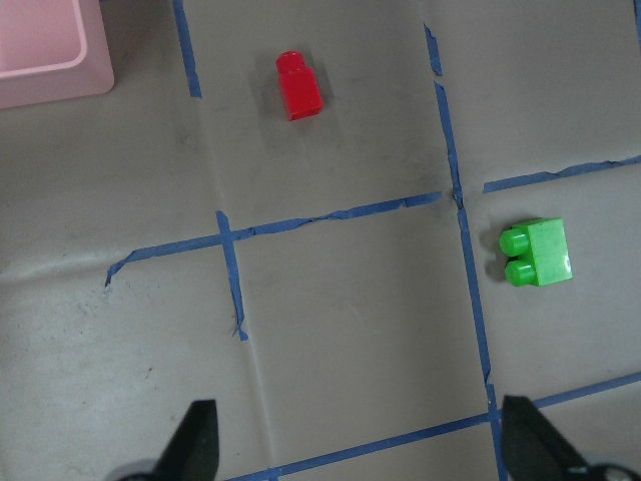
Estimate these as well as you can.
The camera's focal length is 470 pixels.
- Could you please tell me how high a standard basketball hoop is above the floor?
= 10 feet (about 3.05 metres)
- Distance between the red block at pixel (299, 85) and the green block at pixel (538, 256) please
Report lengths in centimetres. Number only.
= 28.2
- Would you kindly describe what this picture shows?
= A red block and a green block sit on a greyish surface marked with lines of blue tape, with part of a pink container at the top left and dark gripper fingers at the bottom edge.
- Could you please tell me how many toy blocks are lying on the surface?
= Two blocks
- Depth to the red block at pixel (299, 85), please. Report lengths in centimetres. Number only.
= 42.1
